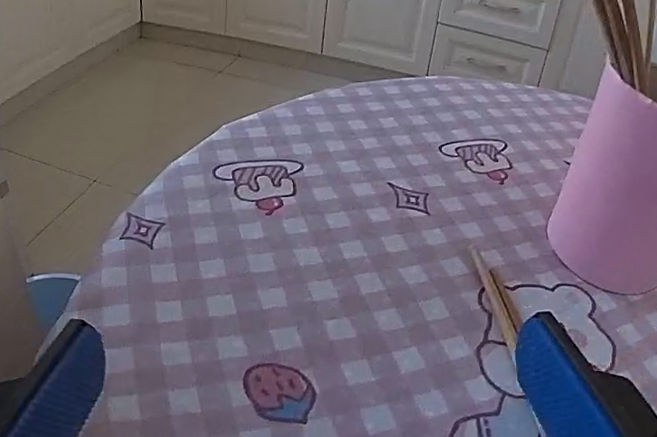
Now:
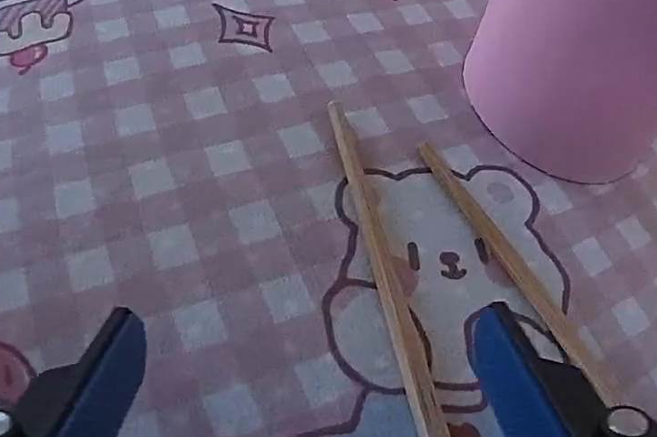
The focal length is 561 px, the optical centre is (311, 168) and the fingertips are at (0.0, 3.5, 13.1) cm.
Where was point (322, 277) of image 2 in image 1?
[474, 338]
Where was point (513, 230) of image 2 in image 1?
[581, 319]
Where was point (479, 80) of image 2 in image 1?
[557, 233]
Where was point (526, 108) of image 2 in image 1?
[587, 249]
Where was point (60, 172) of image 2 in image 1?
[309, 275]
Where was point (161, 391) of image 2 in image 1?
[389, 392]
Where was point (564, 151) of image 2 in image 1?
[611, 274]
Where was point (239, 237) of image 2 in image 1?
[426, 316]
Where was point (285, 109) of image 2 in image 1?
[442, 249]
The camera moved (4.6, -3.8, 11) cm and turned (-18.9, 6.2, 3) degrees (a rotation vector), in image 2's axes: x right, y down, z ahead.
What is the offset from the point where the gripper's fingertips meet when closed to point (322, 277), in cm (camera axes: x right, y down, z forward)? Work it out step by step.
Same point in image 1: (474, 338)
Lens distortion: too large to triangulate
Estimated depth ≈ 14.7 cm
Right of the camera = (x - centre x) × depth / focal length = (322 - 311) × 14.7 / 561 = 0.3 cm
Down from the camera = (y - centre y) × depth / focal length = (277 - 168) × 14.7 / 561 = 2.9 cm
From the fingertips = (right, down, depth) - fingertips = (0.3, 2.9, 14.7) - (0.0, 3.5, 13.1) = (0.3, -0.6, 1.6) cm
Would closing now pinch that exact spot? no
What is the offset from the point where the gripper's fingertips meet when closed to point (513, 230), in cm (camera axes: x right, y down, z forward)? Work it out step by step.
Same point in image 1: (581, 319)
Lens distortion: too large to triangulate
Estimated depth ≈ 16.5 cm
Right of the camera ≈ 6.3 cm
Down from the camera ≈ 1.9 cm
From the fingertips = (right, down, depth) - fingertips = (6.3, 1.9, 16.5) - (0.0, 3.5, 13.1) = (6.3, -1.6, 3.4) cm
Would closing now pinch that exact spot? no
